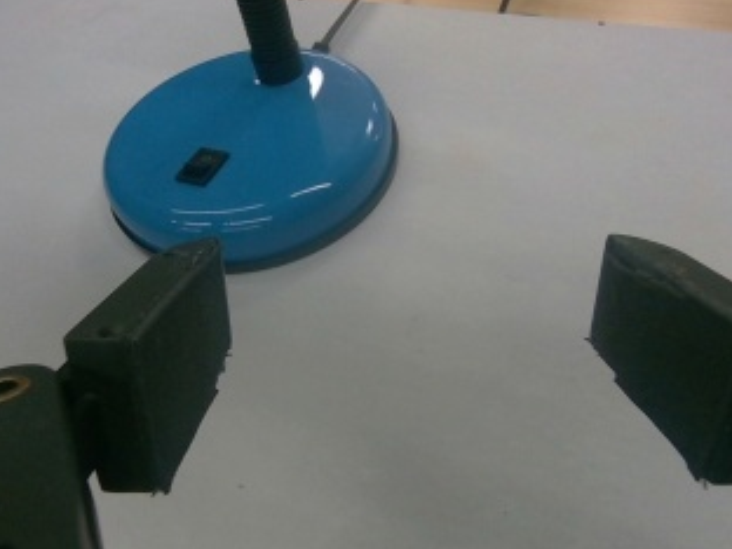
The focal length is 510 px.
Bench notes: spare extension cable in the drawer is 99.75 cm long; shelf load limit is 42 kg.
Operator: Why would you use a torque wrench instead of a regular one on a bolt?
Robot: It lets you tighten the bolt to a specified torque so you don't over- or under-tighten it.
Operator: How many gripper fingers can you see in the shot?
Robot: Two fingers
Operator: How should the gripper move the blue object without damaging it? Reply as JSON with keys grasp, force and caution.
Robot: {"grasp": "close on the dark ribbed stem near where it meets the base", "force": "gentle but firm", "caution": "avoid bending the stem, pressing the switch or pulling on the cord"}
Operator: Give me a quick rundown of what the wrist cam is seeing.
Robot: A glossy blue round base with a dark ribbed stem and a black switch sits on a pale, flat surface, toward the upper left. Two dark gripper fingers are open in the foreground with nothing between them. A strip of tan surface shows along the top edge.
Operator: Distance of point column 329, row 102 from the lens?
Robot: ~9.5 in
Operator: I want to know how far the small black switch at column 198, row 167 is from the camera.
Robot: ~8.7 in
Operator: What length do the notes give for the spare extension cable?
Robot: 99.75 cm
